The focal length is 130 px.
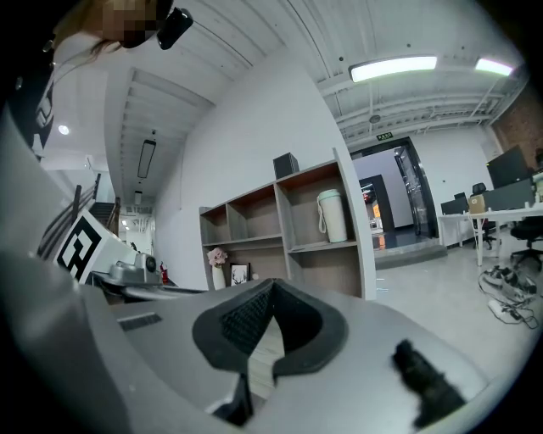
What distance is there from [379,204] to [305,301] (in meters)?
3.950

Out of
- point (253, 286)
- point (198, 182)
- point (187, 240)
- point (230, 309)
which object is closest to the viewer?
point (230, 309)

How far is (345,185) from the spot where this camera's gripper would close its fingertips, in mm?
384

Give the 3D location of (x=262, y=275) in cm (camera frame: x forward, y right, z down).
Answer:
(68.7, -6.9, 33.4)

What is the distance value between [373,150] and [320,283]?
358.6 centimetres

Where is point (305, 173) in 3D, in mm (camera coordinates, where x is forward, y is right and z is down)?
(452, 112, -163)

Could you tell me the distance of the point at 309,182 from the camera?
1.773 feet

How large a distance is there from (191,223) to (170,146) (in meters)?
1.831

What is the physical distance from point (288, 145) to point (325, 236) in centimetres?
50.4

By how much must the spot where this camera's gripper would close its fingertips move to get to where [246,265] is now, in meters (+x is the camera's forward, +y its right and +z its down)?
(0.625, -0.163, 0.239)

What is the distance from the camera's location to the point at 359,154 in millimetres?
2728

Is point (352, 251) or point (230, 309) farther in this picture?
point (352, 251)

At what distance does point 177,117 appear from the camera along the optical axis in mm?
1361

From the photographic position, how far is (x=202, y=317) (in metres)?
0.043

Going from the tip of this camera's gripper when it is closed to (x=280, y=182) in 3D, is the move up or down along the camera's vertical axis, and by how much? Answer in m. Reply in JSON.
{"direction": "up", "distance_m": 0.193}

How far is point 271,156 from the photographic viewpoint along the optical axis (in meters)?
0.686

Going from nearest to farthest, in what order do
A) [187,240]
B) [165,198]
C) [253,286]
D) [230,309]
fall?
1. [230,309]
2. [253,286]
3. [187,240]
4. [165,198]

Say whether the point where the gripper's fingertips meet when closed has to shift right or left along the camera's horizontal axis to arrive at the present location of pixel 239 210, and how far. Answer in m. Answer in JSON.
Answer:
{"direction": "left", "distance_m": 0.197}

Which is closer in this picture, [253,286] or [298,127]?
[253,286]

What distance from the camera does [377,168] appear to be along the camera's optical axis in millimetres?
2738

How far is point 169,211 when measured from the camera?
76.54 inches

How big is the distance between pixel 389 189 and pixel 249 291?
399.2 cm

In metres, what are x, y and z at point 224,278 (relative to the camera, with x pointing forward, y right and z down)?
(0.764, -0.332, 0.404)

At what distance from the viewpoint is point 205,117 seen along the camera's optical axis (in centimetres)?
134.7

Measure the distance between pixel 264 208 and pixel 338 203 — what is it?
387mm

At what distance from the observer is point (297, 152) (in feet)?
1.970

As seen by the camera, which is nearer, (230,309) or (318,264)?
(230,309)
